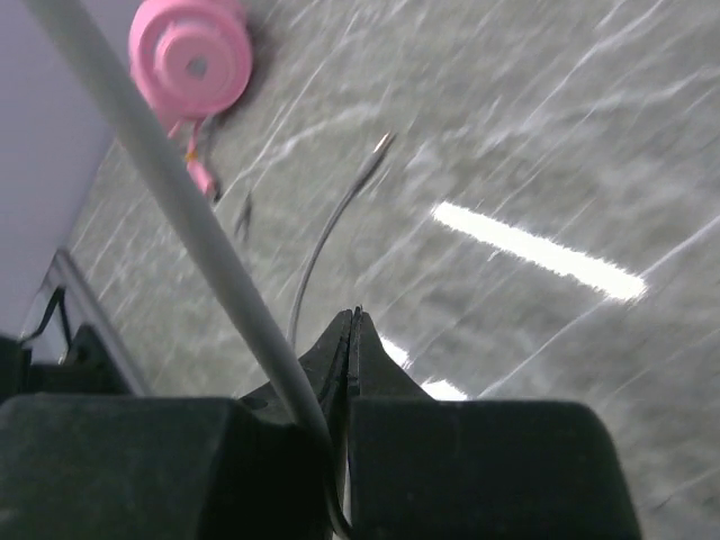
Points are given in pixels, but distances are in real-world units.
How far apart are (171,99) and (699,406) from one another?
17.22 inches

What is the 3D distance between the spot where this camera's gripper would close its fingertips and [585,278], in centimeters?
12.7

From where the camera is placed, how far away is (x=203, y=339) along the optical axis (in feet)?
1.27

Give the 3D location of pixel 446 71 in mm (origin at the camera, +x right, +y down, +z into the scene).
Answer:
(51, -130, 291)

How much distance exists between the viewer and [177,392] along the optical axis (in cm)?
39.5

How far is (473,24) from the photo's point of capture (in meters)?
0.29

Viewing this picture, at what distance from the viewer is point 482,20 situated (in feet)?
0.93

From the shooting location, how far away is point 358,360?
100 mm

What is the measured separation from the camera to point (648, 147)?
20.7cm

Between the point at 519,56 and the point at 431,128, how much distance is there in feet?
0.21

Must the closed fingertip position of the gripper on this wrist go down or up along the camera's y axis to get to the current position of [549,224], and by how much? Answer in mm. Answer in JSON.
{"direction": "up", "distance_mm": 41}

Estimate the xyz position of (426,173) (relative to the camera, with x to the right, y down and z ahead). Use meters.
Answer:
(0.037, -0.060, 0.282)

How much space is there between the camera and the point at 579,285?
21.2 cm

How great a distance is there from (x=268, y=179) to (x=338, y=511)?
33.8 cm

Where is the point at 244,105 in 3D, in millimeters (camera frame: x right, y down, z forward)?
(-121, -159, 432)

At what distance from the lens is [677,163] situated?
19.9cm

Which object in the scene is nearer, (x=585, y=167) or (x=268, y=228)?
(x=585, y=167)

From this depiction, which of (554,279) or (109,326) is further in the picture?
(109,326)

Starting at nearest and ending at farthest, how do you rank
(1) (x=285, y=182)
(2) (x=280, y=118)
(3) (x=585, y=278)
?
(3) (x=585, y=278), (1) (x=285, y=182), (2) (x=280, y=118)

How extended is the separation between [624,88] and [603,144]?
0.03 m

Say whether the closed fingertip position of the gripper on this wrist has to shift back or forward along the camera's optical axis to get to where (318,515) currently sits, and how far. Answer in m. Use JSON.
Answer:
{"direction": "back", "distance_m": 0.079}

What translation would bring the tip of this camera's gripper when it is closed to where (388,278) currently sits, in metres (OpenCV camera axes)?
(0.018, -0.012, 0.132)

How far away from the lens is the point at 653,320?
0.628 ft

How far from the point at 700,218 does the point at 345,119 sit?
23.8 cm

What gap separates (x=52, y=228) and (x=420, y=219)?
0.61 meters

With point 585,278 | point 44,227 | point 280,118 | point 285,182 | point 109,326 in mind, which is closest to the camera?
point 585,278
